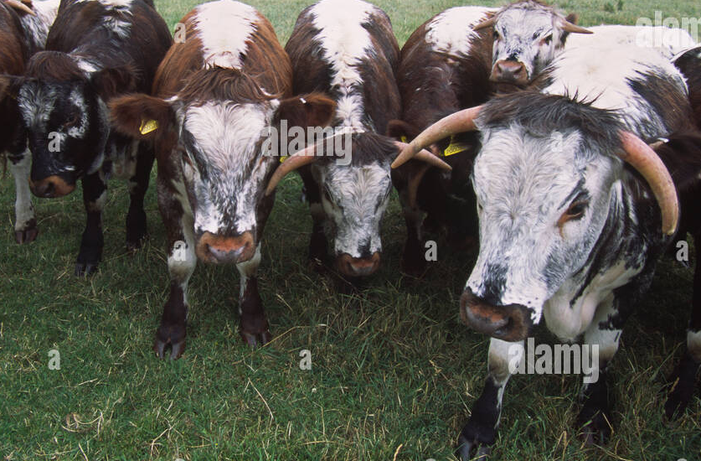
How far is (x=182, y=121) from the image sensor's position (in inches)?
148

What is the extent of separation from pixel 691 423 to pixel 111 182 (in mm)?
6673

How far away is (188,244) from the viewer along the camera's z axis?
4351 millimetres

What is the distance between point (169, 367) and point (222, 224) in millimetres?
1342

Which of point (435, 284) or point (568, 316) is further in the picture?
point (435, 284)

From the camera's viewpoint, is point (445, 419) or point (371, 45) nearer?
point (445, 419)

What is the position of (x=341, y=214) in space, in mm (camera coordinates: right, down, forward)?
(-74, -118, 4192)

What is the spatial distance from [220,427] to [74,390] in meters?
1.13

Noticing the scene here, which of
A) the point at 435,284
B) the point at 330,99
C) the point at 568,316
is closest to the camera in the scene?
the point at 568,316

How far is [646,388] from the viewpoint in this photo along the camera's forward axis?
4.01 metres

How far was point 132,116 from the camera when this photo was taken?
382cm

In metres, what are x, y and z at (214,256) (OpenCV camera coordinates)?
(-0.85, 0.16, 3.54)

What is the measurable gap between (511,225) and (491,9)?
5357 mm

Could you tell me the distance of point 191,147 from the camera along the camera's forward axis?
3.66 metres

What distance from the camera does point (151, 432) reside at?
3.70 metres

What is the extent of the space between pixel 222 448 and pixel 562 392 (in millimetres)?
2253

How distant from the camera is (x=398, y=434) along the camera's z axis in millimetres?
3796

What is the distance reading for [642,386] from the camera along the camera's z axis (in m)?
4.00

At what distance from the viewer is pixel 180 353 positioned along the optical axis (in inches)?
173

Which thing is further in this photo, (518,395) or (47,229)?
(47,229)

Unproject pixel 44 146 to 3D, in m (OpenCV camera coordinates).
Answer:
(-2.52, -0.69, 4.53)

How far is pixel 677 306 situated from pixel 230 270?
3.87m

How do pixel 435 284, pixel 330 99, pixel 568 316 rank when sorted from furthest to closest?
pixel 435 284
pixel 330 99
pixel 568 316
